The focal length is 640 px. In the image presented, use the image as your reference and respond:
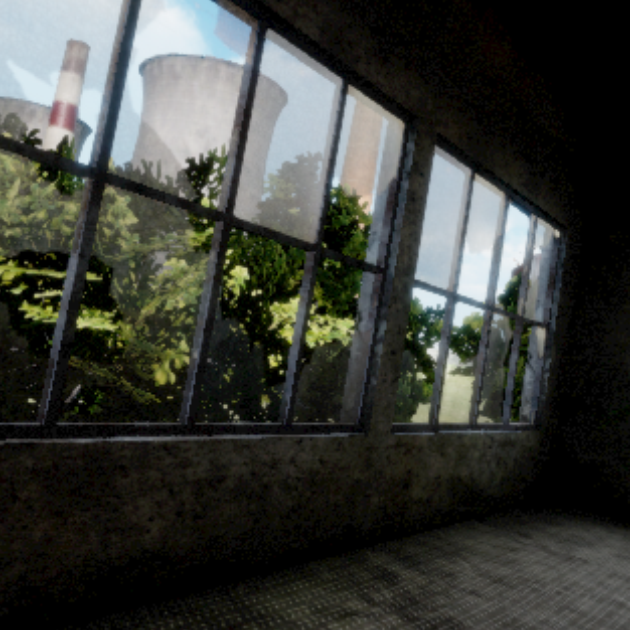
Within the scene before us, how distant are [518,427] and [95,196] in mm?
6388

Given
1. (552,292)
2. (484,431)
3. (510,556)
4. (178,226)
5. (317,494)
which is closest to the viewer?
(317,494)

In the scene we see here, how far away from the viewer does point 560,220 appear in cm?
833

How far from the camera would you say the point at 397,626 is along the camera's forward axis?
4.06m

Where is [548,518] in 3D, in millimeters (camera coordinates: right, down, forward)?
(2684, 2331, 7887)

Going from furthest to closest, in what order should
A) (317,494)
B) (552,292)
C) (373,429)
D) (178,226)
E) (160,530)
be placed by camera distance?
1. (178,226)
2. (552,292)
3. (373,429)
4. (317,494)
5. (160,530)

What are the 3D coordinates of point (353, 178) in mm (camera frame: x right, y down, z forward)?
(4230, -15894, 73450)

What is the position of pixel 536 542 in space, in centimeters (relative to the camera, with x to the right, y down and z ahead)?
(215, 221, 668)

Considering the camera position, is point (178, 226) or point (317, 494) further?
point (178, 226)

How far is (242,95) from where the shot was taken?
388 cm

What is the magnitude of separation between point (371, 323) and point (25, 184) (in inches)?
255

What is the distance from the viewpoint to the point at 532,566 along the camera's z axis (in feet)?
19.2

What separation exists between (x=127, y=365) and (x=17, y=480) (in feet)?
23.4

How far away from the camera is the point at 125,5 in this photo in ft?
10.3

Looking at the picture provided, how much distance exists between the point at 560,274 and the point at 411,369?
38.6 ft

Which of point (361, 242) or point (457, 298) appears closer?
point (457, 298)

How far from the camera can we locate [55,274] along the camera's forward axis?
7892 mm

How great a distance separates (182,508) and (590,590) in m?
3.60

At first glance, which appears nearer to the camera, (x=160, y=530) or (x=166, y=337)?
(x=160, y=530)

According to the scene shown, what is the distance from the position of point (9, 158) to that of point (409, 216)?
689 cm

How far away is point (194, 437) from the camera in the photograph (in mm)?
3819

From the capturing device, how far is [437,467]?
632 cm

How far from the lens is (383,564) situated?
512 centimetres
